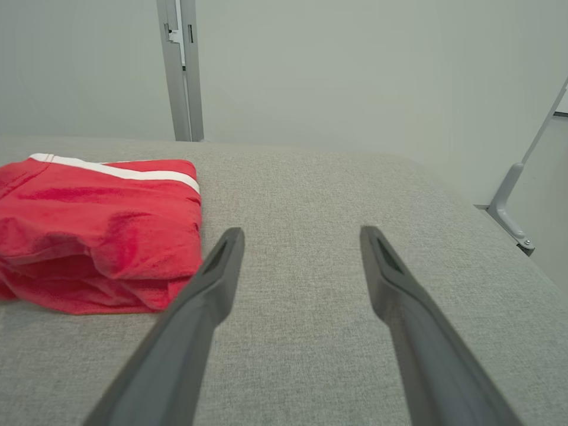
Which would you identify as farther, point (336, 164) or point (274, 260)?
point (336, 164)

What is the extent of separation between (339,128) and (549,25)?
0.525 meters

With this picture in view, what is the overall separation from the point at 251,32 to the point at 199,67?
0.447 feet

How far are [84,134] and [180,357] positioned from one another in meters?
0.805

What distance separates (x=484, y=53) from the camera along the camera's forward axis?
2.154 ft

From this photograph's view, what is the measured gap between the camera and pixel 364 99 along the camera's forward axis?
2.304ft

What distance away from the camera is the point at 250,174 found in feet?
1.183

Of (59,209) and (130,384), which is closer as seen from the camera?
(130,384)

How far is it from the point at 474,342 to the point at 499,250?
0.138m

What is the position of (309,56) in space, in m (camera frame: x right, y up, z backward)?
(0.057, 0.349, -0.641)

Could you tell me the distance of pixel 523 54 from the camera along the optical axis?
0.660m

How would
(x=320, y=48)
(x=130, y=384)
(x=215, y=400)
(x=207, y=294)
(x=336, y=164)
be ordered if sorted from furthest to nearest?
(x=320, y=48) > (x=336, y=164) > (x=215, y=400) > (x=207, y=294) > (x=130, y=384)

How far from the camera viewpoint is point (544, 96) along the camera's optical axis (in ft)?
2.379

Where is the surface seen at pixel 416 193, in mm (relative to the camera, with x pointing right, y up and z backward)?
(174, 26, -379)

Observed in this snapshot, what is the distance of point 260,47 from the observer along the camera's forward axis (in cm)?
62.7

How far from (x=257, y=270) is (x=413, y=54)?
2.168 ft

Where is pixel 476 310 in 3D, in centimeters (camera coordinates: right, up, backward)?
(15.5, -7.9, -22.8)

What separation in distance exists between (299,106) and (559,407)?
2.199ft

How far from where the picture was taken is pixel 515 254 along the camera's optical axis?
29.4 centimetres

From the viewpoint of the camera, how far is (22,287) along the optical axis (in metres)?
0.175

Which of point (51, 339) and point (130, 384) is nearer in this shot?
point (130, 384)

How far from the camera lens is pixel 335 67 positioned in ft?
2.154

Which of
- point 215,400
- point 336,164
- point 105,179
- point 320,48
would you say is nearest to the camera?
point 215,400
